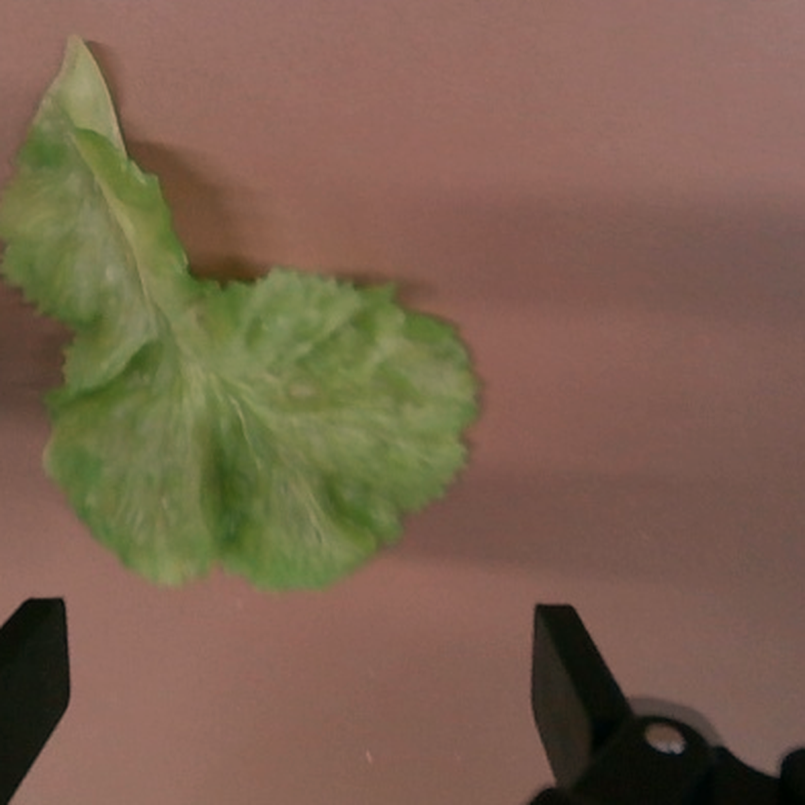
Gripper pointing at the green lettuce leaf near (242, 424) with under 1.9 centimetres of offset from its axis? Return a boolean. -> False
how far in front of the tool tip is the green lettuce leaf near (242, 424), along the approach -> 7.0 centimetres.
